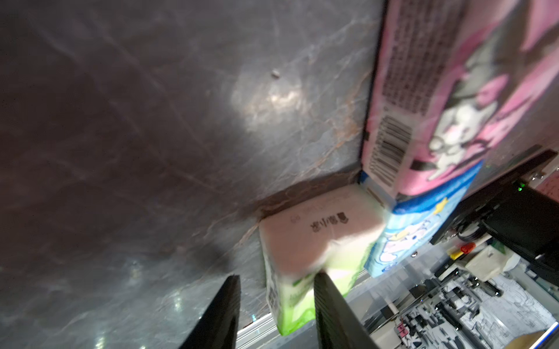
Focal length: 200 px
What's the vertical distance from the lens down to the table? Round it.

about 5 cm

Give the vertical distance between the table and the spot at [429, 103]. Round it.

about 2 cm

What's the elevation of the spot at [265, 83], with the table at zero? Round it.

about 0 cm

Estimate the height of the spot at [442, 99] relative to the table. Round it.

about 2 cm

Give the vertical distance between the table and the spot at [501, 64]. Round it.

about 3 cm

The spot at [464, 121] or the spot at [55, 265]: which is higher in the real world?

the spot at [464, 121]

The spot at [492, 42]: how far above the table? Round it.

about 3 cm

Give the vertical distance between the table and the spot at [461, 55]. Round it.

about 2 cm

